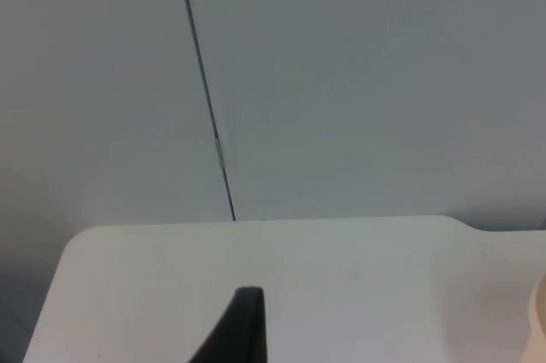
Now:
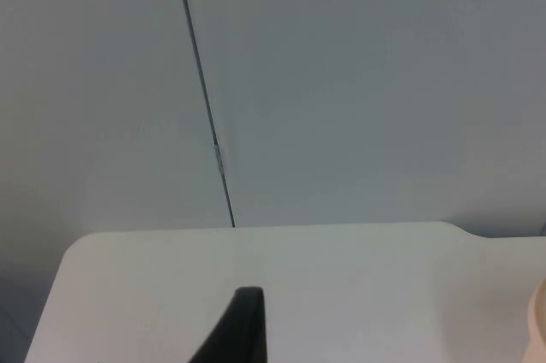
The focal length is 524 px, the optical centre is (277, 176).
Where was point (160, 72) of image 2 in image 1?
[160, 65]
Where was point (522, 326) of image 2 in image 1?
[522, 320]
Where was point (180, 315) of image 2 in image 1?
[180, 309]
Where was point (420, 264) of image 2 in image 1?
[421, 258]
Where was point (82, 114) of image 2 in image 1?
[82, 107]
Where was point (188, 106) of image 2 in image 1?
[188, 99]
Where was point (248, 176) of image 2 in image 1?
[248, 170]
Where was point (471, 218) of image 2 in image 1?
[471, 213]
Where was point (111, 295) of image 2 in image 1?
[112, 289]
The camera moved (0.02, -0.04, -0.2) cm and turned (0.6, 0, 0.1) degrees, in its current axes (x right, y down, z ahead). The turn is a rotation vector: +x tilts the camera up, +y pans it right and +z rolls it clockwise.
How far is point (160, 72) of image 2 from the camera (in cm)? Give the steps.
Match in image 1: (160, 65)
Lens distortion: small
With the camera's turn undone = (160, 65) rotated by (-0.6, 0, -0.1) degrees = (160, 71)
Shift in y = 71 − 72 = -1 px, too small to triangulate
Estimated depth ≈ 50.5 cm
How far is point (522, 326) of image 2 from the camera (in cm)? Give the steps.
Match in image 1: (522, 320)
Lens distortion: small
With the camera's turn undone = (522, 320) rotated by (-0.6, 0, -0.1) degrees = (523, 325)
Shift in x = 523 − 522 = 1 px, too small to triangulate
Estimated depth ≈ 55.3 cm
